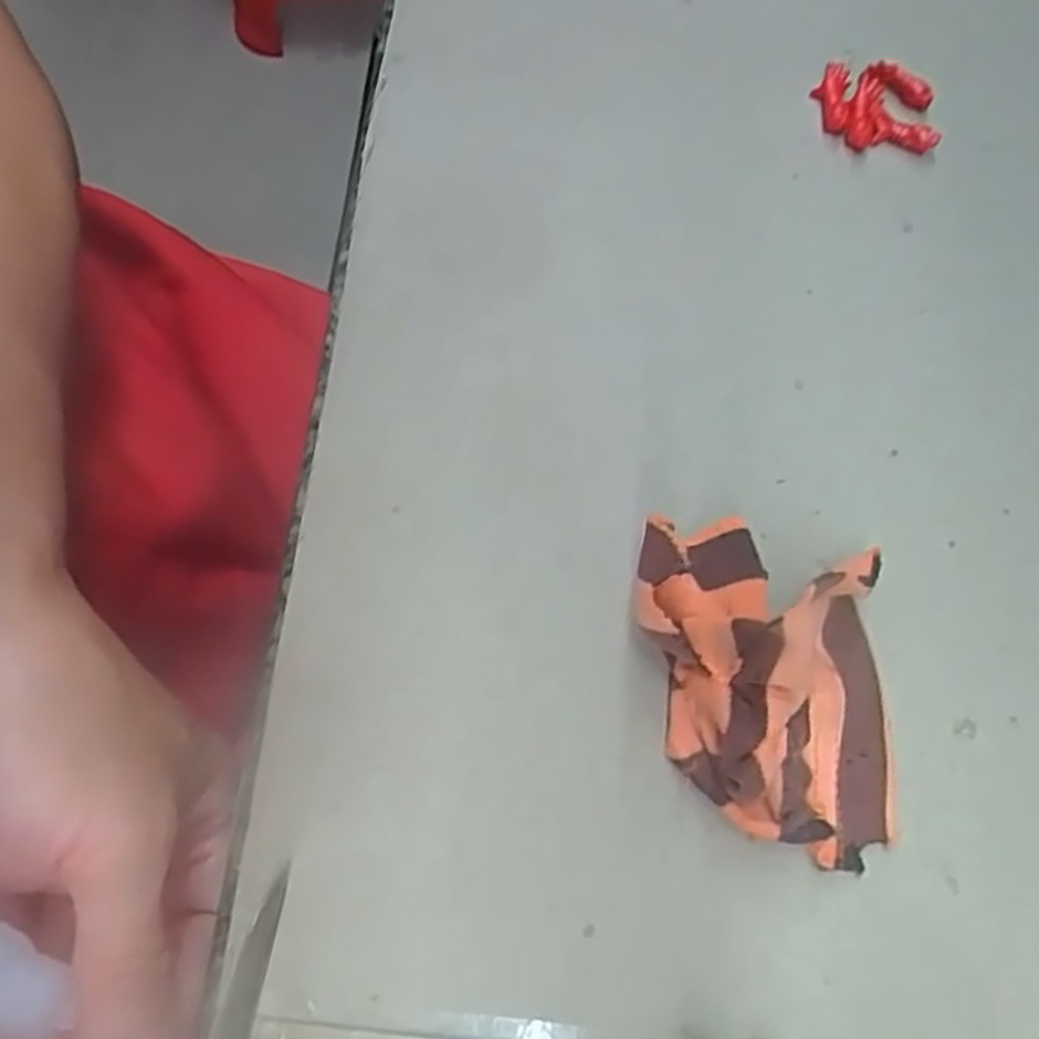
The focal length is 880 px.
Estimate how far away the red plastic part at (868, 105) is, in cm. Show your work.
Edges: (809, 96), (933, 96)
Actual size ≈ 3.8 cm
Apparent size = 933 - 809 = 124 px
Distance from the camera = focal length × actual size / apparent size = 880 × 3.8 / 124 = 27.0 cm
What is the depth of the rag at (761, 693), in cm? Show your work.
Edges: (746, 524), (746, 833)
Actual size ≈ 7.2 cm
Apparent size = 833 - 524 = 309 px
Distance from the camera = focal length × actual size / apparent size = 880 × 7.2 / 309 = 20.5 cm
